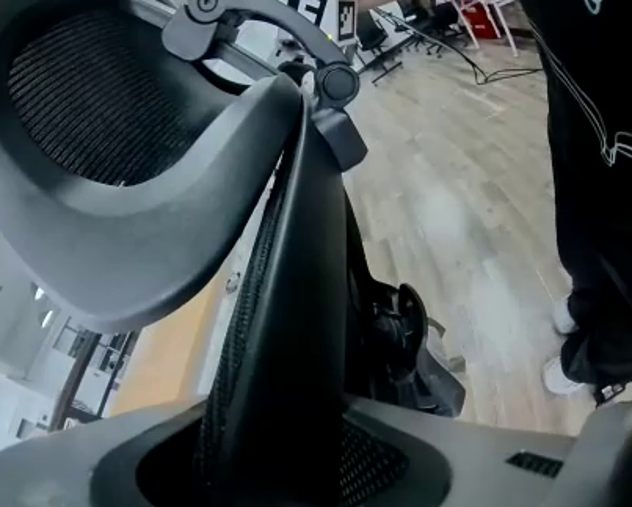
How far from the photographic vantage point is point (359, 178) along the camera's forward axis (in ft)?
6.747

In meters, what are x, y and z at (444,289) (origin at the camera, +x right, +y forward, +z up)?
(0.601, 1.071, -0.156)

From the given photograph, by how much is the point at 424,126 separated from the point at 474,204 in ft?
3.504

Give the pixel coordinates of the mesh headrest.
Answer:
(88, 129)

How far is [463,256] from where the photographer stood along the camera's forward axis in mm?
1102

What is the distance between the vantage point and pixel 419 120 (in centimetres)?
200.9

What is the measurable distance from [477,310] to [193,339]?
109.6cm

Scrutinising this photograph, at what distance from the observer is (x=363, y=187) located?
1.944 meters

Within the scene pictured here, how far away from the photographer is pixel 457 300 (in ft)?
3.298

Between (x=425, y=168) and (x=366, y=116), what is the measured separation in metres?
1.561

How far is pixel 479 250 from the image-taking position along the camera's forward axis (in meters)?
1.068

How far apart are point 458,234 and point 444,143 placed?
86.0cm

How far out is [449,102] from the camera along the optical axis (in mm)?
1888

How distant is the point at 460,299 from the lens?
3.284 ft

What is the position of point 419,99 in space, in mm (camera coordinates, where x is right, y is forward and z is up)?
(1097, 2218, 1554)
